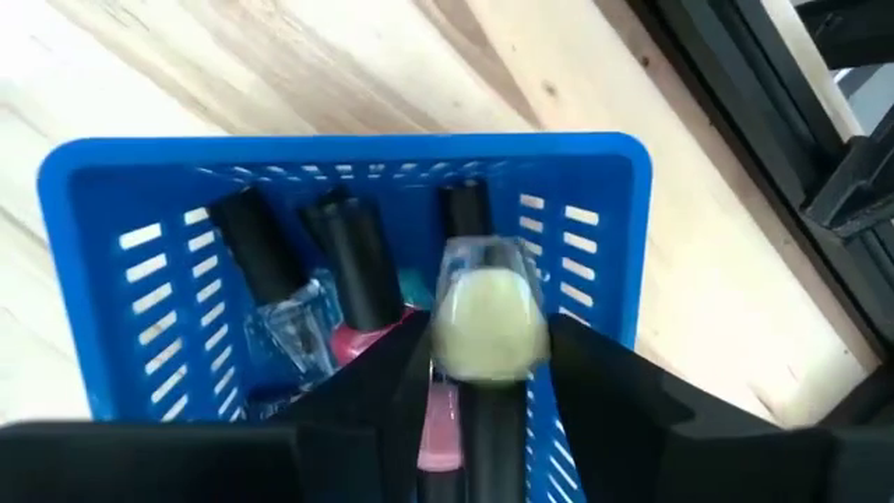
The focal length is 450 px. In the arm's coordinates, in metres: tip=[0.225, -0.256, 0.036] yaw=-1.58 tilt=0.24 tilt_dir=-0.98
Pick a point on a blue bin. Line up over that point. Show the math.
Blue bin: pixel (84, 281)
Going straight down, the gripper lands at: (489, 330)
Gap right in the image ≈ -0.078 m
Gap up in the image ≈ 0.019 m
Image right, in the arm's axes = (cos(yaw), sin(yaw)) = (cos(-1.58), sin(-1.58)) = (-0.009, -1.000)
Image up, in the arm's axes = (-sin(yaw), cos(yaw)) = (1.000, -0.009)
Move = gap right · image right + gap up · image up = -0.078 · (-0.009, -1.000) + 0.019 · (1.000, -0.009) = (0.020, 0.078) m
Goal = tip + move = (0.225, -0.256) + (0.020, 0.078) = (0.245, -0.178) m
Length of the move = √(0.020² + 0.078²) = 0.081 m
Lined up already (within 0.02 m)? 0.081 ≥ 0.02, so no
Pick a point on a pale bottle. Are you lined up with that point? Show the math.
Pale bottle: pixel (488, 320)
Going straight down, the gripper lands at: (489, 330)
Gap right in the image ≈ -0.004 m
Gap up in the image ≈ 0.008 m
Image right, in the arm's axes = (cos(yaw), sin(yaw)) = (cos(-1.58), sin(-1.58)) = (-0.009, -1.000)
Image up, in the arm's axes = (-sin(yaw), cos(yaw)) = (1.000, -0.009)
Move = gap right · image right + gap up · image up = -0.004 · (-0.009, -1.000) + 0.008 · (1.000, -0.009) = (0.008, 0.004) m
Goal = tip + move = (0.225, -0.256) + (0.008, 0.004) = (0.233, -0.252) m
Length of the move = √(0.008² + 0.004²) = 0.009 m
Lined up (within 0.02 m)? 0.009 < 0.02, so yes
